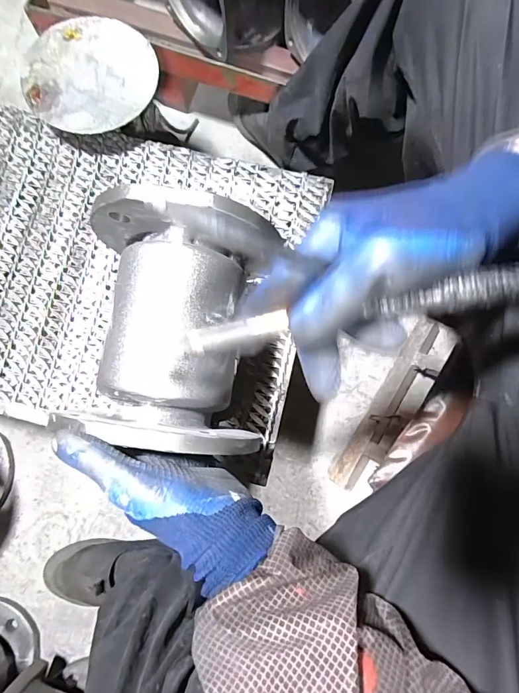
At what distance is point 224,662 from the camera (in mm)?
213

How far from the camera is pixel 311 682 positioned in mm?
198

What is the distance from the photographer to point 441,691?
0.21m

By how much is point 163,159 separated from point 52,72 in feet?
0.53

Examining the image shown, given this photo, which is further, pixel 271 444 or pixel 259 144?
pixel 259 144

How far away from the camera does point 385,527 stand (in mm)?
320

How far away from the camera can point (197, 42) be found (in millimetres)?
623

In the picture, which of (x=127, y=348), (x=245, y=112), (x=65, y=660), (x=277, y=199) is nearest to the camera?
(x=127, y=348)

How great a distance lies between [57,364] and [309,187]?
15.13 inches

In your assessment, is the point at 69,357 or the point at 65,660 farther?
the point at 65,660

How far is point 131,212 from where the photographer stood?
1.034 feet

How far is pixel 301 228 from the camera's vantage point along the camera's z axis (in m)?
0.49

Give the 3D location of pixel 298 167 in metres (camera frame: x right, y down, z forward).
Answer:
(0.062, -0.286, 0.616)

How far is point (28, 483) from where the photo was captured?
637 mm

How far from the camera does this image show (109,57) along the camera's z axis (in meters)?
0.48

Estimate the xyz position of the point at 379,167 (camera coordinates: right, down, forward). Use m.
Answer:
(0.203, -0.302, 0.650)

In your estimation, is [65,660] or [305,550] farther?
[65,660]

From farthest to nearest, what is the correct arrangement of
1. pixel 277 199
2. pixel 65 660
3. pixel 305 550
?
pixel 65 660
pixel 277 199
pixel 305 550

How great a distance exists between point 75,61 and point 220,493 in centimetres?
54.3

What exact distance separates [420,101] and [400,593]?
415 millimetres

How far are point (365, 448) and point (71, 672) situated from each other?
55.6 centimetres

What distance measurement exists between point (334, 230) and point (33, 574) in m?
0.70

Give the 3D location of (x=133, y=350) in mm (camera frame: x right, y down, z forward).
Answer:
(-101, 3, 308)
